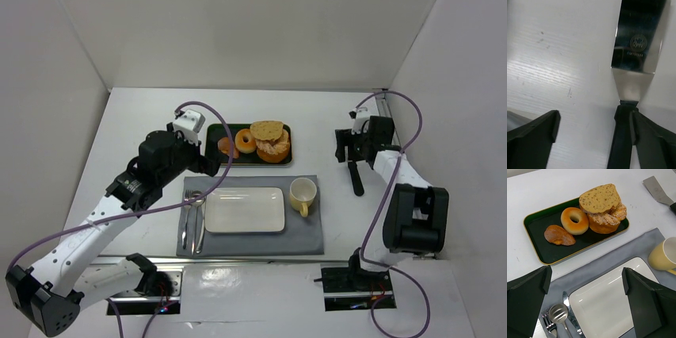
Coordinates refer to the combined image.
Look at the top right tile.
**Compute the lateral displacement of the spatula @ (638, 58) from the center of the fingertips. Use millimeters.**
right by 57 millimeters

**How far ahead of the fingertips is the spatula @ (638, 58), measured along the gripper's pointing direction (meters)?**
0.098 meters

